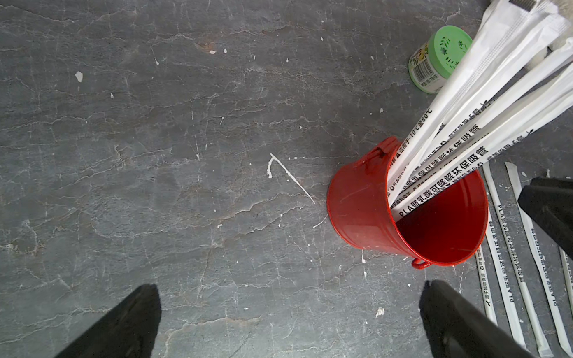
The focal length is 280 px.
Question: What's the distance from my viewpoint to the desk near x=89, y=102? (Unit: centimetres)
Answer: 26.4 centimetres

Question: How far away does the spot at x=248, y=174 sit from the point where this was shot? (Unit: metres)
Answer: 0.292 metres

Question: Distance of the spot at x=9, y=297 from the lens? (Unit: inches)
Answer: 9.3 inches

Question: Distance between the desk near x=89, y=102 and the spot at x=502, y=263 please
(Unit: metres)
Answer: 0.495 metres

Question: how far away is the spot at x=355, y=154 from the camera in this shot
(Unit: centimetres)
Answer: 32.5 centimetres

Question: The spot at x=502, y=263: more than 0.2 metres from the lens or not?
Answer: yes

